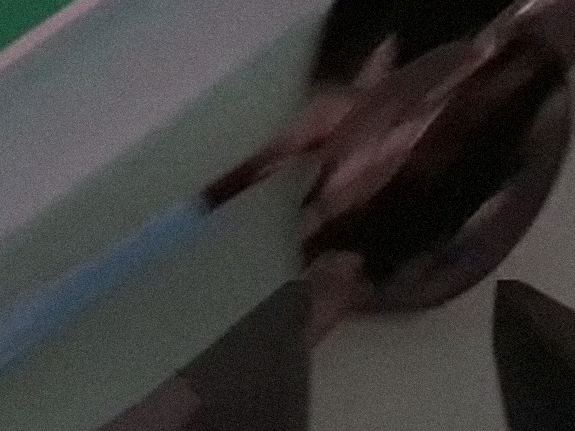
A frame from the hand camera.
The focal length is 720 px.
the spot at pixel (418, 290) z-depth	12.8 cm.
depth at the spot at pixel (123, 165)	14.5 cm.
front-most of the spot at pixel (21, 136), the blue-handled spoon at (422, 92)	The blue-handled spoon at (422, 92).
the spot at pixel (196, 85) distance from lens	14.8 cm.
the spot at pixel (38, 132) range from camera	14.5 cm.
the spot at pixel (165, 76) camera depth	14.8 cm.
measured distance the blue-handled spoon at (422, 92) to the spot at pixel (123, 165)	6.1 cm.
